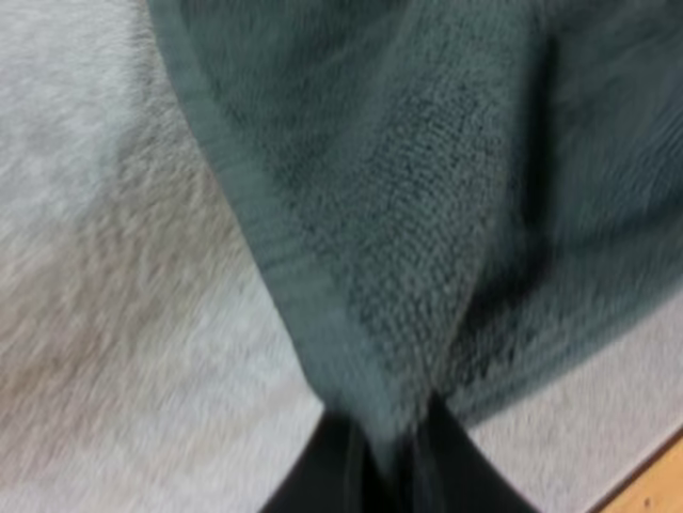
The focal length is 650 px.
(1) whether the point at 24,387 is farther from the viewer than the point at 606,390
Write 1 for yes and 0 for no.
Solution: 0
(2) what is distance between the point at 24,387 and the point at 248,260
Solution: 97 millimetres.
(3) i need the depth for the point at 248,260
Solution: 276 millimetres.
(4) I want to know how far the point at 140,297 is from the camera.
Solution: 260 millimetres.
